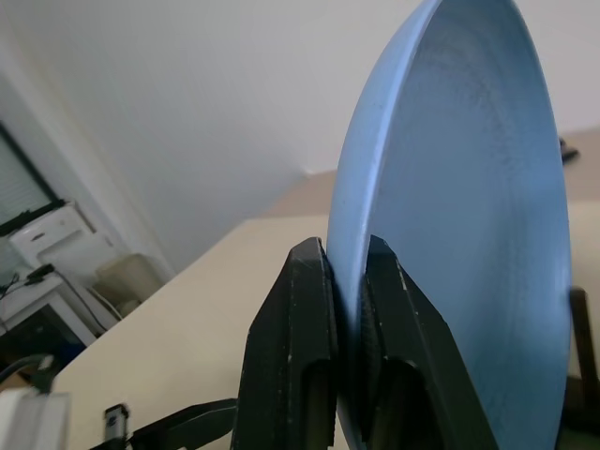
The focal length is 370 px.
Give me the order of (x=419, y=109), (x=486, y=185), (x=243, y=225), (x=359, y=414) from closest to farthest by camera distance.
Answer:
(x=359, y=414) < (x=419, y=109) < (x=486, y=185) < (x=243, y=225)

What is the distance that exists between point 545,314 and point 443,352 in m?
0.171

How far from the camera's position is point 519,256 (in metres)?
0.200

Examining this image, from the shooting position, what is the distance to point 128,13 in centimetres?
85.2

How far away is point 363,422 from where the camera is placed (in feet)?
0.217

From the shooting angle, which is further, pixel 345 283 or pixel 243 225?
pixel 243 225

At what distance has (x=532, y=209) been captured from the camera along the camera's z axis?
0.201m

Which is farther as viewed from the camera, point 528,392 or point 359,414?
point 528,392

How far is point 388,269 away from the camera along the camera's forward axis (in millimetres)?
72

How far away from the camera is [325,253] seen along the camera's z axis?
0.079 meters

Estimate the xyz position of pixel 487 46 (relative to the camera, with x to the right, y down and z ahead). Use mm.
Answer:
(77, -72, 147)

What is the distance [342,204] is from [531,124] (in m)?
0.164

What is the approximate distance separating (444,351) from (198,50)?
2.921ft

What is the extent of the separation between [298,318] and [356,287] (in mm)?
13

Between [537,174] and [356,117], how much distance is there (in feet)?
0.539

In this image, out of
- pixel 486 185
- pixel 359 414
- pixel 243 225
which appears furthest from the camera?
pixel 243 225

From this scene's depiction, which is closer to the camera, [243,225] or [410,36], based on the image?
[410,36]

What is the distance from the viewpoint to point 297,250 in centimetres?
7.8

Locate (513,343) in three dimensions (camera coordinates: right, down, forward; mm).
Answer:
(110, 60, 186)

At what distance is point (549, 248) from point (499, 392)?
8.5cm

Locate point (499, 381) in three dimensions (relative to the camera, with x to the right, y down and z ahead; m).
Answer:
(0.097, 0.074, 0.174)

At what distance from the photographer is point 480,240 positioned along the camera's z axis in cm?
18.2

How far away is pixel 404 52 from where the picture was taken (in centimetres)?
7.8
